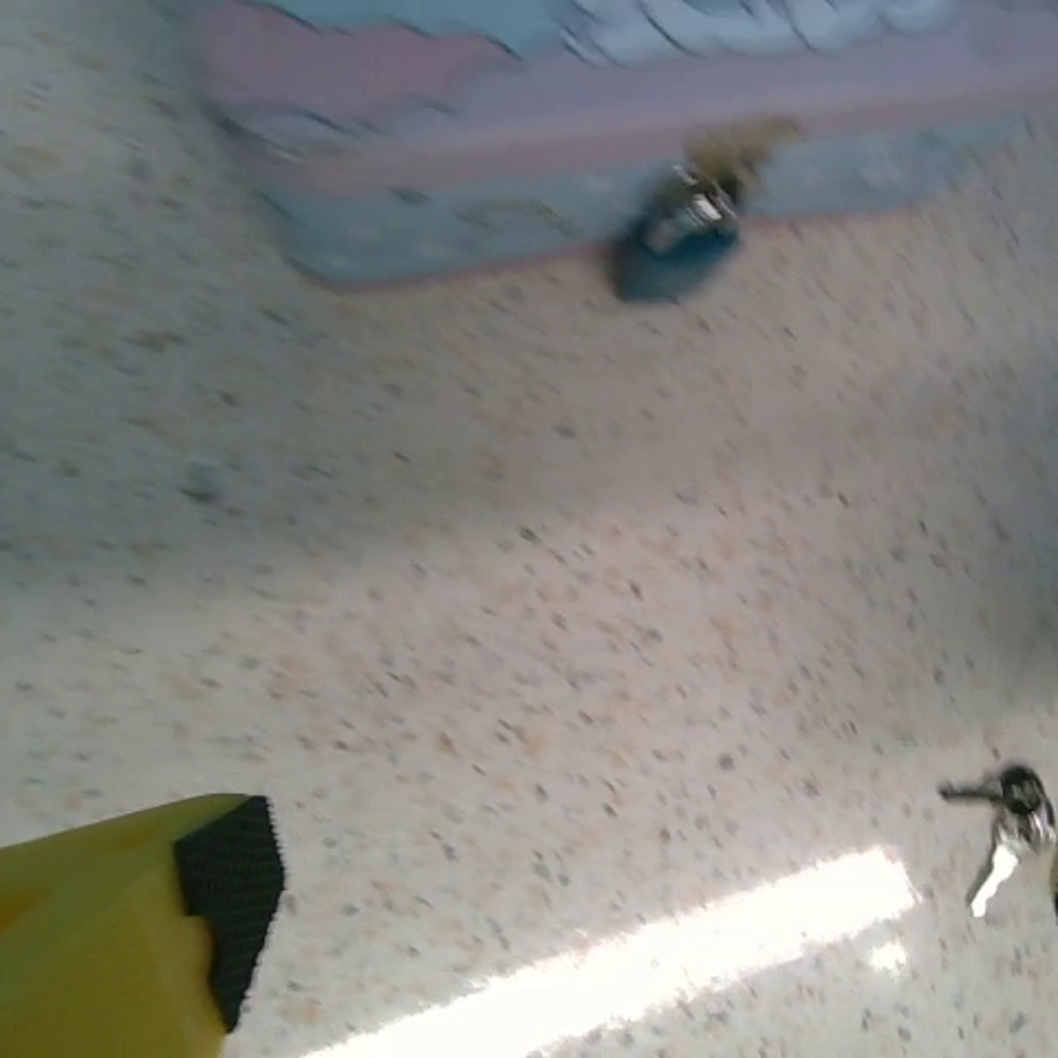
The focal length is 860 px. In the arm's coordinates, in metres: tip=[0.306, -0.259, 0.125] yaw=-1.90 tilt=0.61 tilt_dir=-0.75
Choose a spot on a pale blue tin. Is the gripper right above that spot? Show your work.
Pale blue tin: pixel (494, 133)
Where the gripper would land: (531, 708)
Offset right in the image ≈ -0.017 m
Offset up in the image ≈ 0.098 m
Image right, in the arm's axes = (cos(yaw), sin(yaw)) = (cos(-1.90), sin(-1.90)) = (-0.323, -0.946)
Image up, in the arm's axes = (-sin(yaw), cos(yaw)) = (0.946, -0.323)
Move = offset right × image right + offset up × image up = -0.017 × (-0.323, -0.946) + 0.098 × (0.946, -0.323) = (0.098, -0.016) m
Target = tip + move = (0.306, -0.259) + (0.098, -0.016) = (0.404, -0.275) m
Length of the move = √(0.098² + (-0.016)²) = 0.099 m
Lined up (within 0.02 m)? 0.099 ≥ 0.02, so no
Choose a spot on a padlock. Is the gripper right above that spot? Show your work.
Padlock: pixel (682, 221)
Where the gripper would land: (531, 708)
Offset right in the image ≈ 0.024 m
Offset up in the image ≈ 0.103 m
Image right, in the arm's axes = (cos(yaw), sin(yaw)) = (cos(-1.90), sin(-1.90)) = (-0.323, -0.946)
Image up, in the arm's axes = (-sin(yaw), cos(yaw)) = (0.946, -0.323)
Move = offset right × image right + offset up × image up = 0.024 × (-0.323, -0.946) + 0.103 × (0.946, -0.323) = (0.090, -0.056) m
Target = tip + move = (0.306, -0.259) + (0.090, -0.056) = (0.396, -0.315) m
Length of the move = √(0.090² + (-0.056)²) = 0.106 m
Lined up (within 0.02 m)? 0.106 ≥ 0.02, so no
